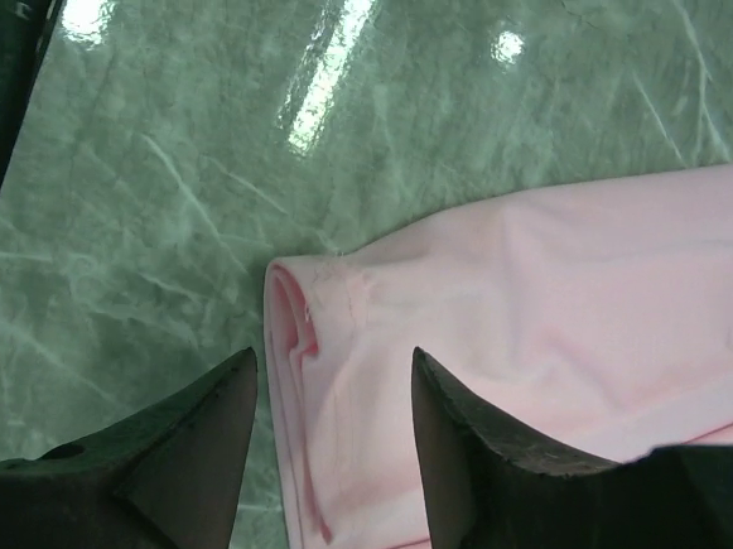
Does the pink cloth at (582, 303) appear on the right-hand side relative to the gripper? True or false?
True
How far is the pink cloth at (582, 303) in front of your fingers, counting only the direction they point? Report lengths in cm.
6.3
